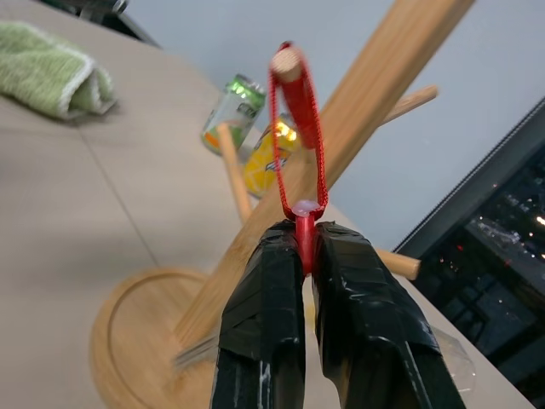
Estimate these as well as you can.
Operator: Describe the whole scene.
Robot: A black gripper is holding a red object with a red cord loop hung over a peg of a wooden stand. The stand is on a pale tabletop with two drink cans behind it and a green cloth off to the side. A dark window with city lights outside is on the right.
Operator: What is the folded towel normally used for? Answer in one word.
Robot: Wiping
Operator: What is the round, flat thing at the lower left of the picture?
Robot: A round wooden base
Operator: More than 6 cm between the camera and the spot at pixel (382, 102)? True or false?
Robot: true
Operator: The green cloth @ (50, 72): less than 60 cm from camera? True or false?
Robot: true
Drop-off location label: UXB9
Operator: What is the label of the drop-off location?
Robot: The drop-off location is labeled UXB9.
